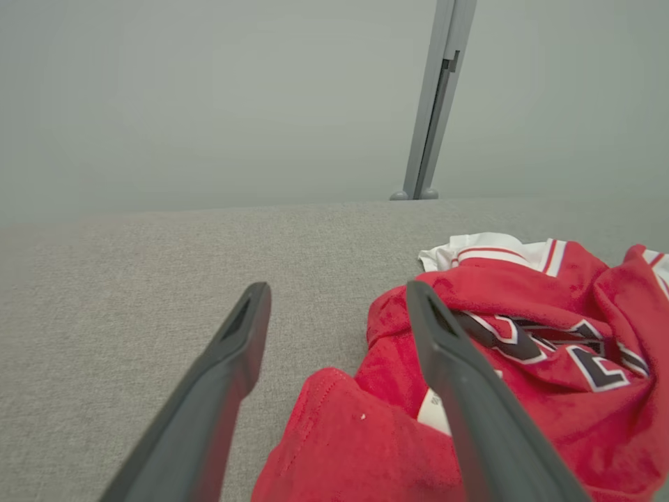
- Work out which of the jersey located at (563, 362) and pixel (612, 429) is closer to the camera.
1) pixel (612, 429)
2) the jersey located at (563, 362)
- 1)
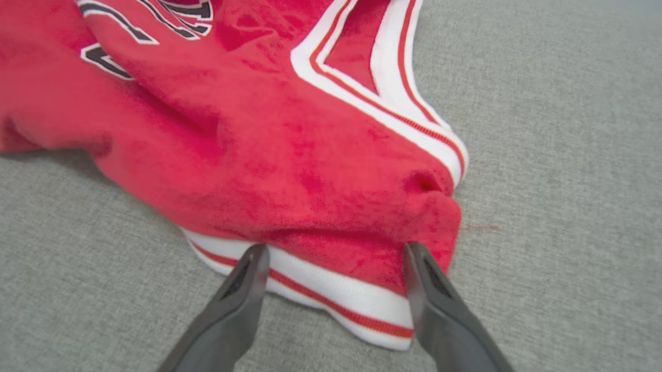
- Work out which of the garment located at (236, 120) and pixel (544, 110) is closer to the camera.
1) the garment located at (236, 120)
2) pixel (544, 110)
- 1)
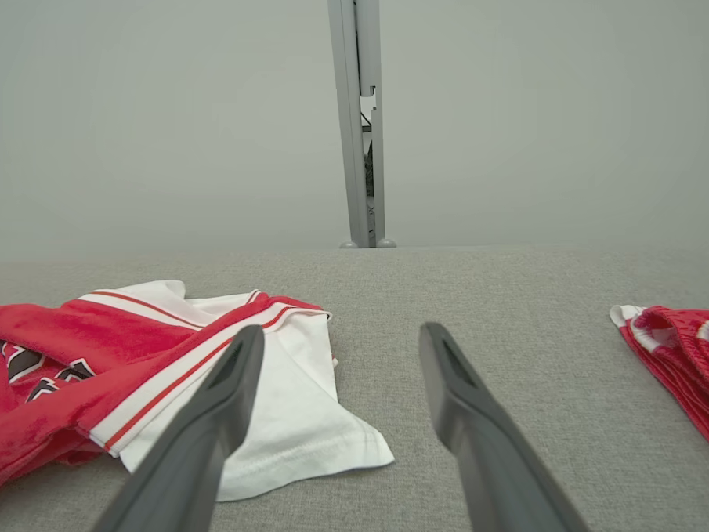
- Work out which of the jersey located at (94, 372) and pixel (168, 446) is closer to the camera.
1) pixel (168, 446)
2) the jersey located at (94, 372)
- 1)
